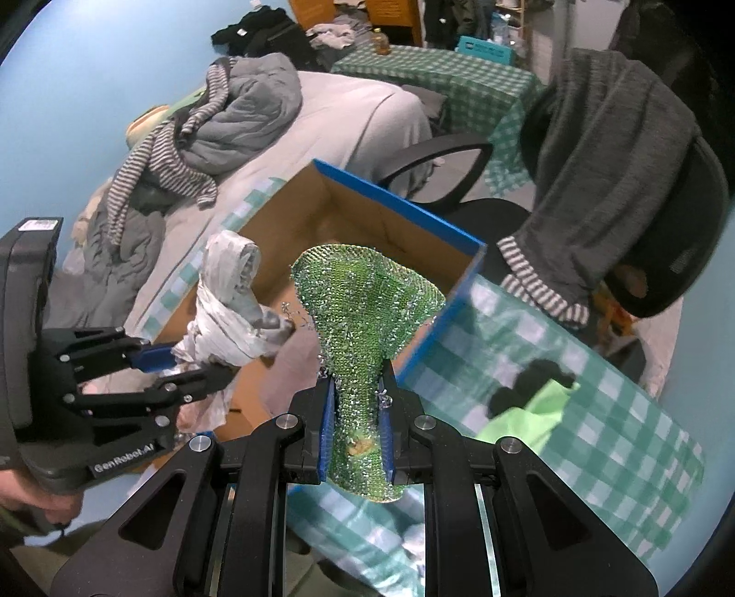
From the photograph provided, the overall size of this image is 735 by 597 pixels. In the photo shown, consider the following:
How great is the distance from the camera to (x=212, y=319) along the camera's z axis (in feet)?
0.51

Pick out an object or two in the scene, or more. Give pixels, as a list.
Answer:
- glittery green mesh cloth [363, 312]
- green-checked worktop [597, 413]

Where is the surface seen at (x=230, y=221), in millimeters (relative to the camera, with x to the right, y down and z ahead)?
(-225, -138, 465)

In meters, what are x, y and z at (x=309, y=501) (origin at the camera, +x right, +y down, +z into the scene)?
(-0.055, 0.243, 0.273)

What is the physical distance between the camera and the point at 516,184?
1.15m

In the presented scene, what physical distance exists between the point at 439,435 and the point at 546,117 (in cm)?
59.6

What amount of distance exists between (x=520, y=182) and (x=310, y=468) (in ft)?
4.93

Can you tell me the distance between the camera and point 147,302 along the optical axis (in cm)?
82.9

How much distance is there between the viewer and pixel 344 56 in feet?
4.50

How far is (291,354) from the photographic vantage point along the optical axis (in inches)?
12.06

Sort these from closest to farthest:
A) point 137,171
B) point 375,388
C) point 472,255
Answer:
point 375,388
point 472,255
point 137,171

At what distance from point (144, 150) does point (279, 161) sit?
0.57 m

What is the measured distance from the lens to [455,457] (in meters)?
0.06

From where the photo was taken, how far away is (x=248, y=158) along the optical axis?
0.93m

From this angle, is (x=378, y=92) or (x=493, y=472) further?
(x=378, y=92)

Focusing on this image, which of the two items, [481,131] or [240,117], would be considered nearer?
[240,117]

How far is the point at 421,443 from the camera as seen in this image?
7.3 cm

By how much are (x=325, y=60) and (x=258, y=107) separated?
45.20 inches
